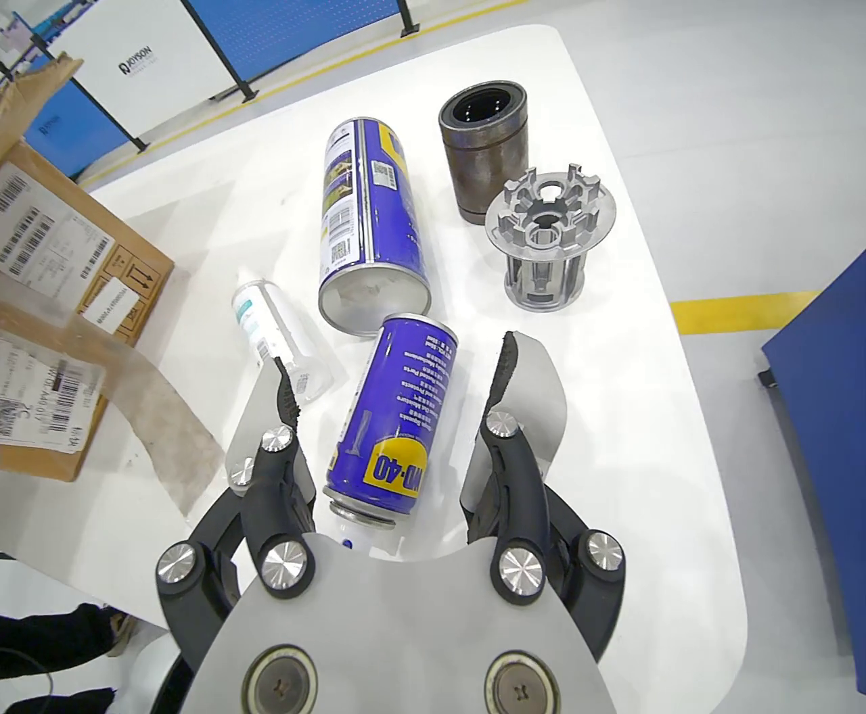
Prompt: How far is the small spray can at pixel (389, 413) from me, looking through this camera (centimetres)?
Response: 15.1 cm

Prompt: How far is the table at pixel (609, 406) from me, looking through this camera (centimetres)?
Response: 15.9 cm

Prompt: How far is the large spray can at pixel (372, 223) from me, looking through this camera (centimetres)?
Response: 18.3 cm

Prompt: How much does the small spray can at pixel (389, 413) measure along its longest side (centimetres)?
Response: 10.1 cm

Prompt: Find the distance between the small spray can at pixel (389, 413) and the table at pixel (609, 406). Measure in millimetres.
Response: 110 mm

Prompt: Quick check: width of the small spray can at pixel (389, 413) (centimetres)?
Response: 4.1 cm

